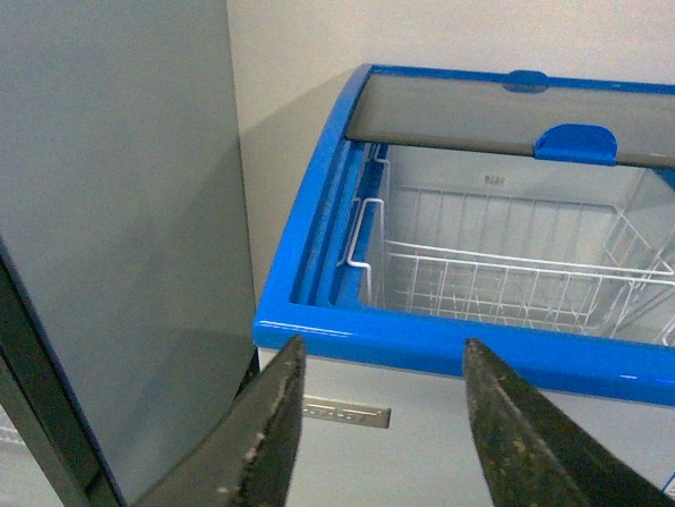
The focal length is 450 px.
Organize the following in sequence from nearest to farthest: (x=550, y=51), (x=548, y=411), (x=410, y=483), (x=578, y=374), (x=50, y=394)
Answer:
(x=548, y=411)
(x=578, y=374)
(x=410, y=483)
(x=50, y=394)
(x=550, y=51)

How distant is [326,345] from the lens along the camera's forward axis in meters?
0.30

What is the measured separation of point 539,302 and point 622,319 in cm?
12.4

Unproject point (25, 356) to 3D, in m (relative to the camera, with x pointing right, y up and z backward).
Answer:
(-0.299, -0.099, -0.433)

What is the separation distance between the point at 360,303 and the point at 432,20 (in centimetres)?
55.3

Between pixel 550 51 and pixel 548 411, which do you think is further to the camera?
pixel 550 51

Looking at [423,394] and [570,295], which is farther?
[570,295]

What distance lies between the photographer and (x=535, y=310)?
760mm

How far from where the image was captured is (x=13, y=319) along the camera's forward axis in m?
0.41

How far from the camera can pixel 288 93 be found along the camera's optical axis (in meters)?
0.82

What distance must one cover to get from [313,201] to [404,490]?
0.26 m

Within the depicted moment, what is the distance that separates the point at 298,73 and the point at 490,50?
1.061ft

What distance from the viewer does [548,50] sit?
0.70m

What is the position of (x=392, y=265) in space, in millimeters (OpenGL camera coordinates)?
(77, -17, -634)

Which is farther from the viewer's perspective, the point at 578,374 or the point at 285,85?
the point at 285,85

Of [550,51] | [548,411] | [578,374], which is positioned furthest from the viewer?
[550,51]

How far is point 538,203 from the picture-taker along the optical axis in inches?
30.29

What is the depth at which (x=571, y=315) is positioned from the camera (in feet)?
2.48

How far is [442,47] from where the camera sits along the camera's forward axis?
72.9 centimetres

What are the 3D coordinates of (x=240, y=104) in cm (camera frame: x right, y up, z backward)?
(-18.1, 27.7, -84.8)

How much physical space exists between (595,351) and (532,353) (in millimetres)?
41

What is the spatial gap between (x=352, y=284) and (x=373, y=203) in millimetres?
152

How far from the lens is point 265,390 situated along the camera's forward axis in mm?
78
